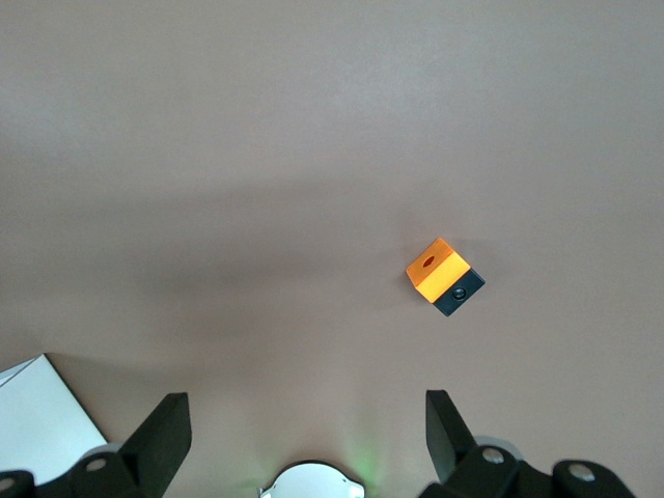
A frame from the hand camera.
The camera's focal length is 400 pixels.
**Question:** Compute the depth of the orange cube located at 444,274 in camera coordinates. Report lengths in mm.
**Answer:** Close to 528 mm.

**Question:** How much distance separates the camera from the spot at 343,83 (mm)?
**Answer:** Looks like 528 mm.

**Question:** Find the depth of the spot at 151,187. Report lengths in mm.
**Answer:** It's 564 mm away.

